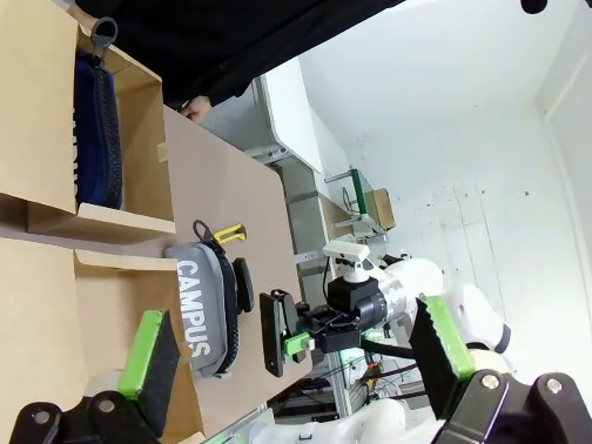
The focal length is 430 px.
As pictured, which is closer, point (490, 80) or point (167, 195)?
point (167, 195)

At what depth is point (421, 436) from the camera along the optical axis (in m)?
0.871

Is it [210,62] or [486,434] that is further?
[210,62]

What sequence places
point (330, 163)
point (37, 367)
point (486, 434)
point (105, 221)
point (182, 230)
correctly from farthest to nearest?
point (330, 163) → point (182, 230) → point (105, 221) → point (37, 367) → point (486, 434)

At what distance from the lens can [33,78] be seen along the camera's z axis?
1.150 feet

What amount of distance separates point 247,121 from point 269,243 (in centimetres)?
147.2

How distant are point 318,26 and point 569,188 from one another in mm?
3130

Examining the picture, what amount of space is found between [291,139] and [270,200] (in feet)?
1.579

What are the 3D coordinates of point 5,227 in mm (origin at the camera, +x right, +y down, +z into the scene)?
(-311, 9, 383)

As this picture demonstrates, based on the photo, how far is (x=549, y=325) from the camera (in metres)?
2.932

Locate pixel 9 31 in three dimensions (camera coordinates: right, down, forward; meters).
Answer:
(-0.276, -0.184, 0.317)

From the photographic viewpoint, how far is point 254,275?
97.3cm

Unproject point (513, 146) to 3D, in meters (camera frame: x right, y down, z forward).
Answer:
(1.830, -0.614, 3.214)

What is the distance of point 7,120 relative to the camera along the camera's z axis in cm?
31.2

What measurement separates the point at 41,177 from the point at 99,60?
20.1 centimetres

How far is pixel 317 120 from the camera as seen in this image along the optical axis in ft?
7.787

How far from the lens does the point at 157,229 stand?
51.7 cm

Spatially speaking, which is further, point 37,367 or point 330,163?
point 330,163

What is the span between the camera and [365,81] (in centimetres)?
284.4

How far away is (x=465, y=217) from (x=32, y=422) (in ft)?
11.405

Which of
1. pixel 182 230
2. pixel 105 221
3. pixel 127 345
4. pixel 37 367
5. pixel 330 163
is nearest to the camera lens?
pixel 37 367

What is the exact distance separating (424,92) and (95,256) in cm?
302.4

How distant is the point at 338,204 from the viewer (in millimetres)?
2363
